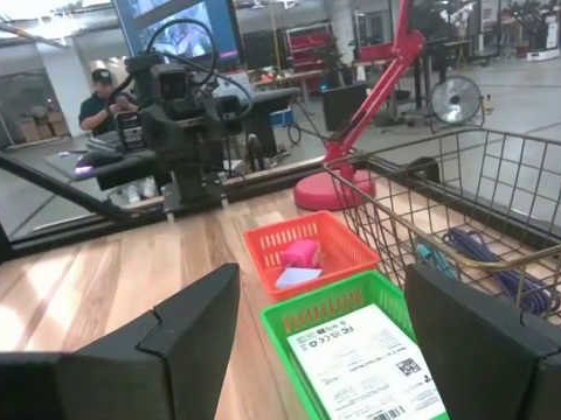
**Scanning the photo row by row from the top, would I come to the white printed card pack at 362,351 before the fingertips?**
no

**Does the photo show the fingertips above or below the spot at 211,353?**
above

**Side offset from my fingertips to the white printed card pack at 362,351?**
45 millimeters right

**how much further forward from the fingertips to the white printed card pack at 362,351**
134 millimeters

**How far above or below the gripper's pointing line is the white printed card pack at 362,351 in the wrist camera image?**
141 millimeters down

